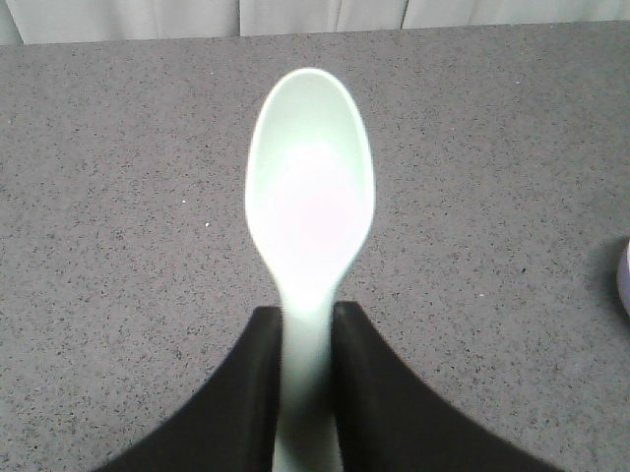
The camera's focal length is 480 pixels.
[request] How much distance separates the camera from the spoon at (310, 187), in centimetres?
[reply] 12.7
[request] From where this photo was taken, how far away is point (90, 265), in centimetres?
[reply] 44.0
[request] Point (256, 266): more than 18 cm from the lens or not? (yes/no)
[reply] yes
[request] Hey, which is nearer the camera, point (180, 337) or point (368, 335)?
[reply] point (368, 335)
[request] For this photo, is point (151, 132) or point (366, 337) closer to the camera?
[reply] point (366, 337)
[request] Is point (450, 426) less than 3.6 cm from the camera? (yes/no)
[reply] no
